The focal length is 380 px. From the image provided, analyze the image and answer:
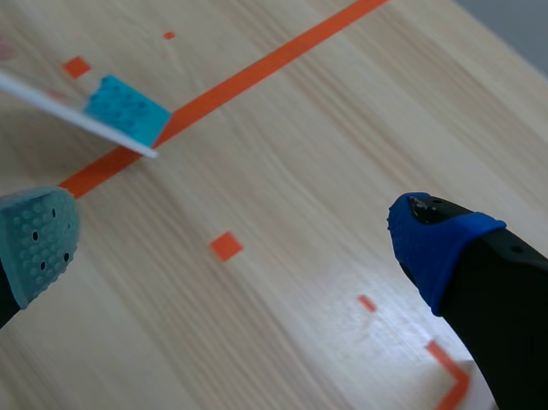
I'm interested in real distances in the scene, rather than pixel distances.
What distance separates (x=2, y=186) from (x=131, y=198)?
0.332ft

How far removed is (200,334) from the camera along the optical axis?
284mm

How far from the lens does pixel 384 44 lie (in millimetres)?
404

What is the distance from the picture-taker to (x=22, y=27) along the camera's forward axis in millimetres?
345

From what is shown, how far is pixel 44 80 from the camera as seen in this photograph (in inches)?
13.03

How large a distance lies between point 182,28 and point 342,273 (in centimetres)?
28.1

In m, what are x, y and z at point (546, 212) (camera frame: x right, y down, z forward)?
(0.262, 0.007, 0.366)

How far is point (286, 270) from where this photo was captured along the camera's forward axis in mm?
309

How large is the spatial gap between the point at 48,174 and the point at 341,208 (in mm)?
246

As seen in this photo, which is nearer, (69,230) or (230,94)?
(69,230)

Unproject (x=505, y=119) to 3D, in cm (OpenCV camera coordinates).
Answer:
(24.2, -8.9, 39.5)

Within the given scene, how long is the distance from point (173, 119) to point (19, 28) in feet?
0.57

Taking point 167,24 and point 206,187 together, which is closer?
point 206,187

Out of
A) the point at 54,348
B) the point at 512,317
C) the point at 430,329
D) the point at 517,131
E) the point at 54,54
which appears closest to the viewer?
the point at 512,317

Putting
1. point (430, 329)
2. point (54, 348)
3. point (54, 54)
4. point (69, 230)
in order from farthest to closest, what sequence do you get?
point (54, 54)
point (430, 329)
point (54, 348)
point (69, 230)

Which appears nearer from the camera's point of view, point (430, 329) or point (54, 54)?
point (430, 329)

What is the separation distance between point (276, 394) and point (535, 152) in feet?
1.14

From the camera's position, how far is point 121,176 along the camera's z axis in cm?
31.3

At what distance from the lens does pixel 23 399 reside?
0.829ft

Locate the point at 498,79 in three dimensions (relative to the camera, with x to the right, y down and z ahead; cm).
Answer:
(24.7, -13.8, 41.2)

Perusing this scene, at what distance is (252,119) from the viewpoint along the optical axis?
0.35 metres

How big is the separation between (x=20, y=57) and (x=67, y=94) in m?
0.06

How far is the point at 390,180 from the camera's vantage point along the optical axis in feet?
1.15
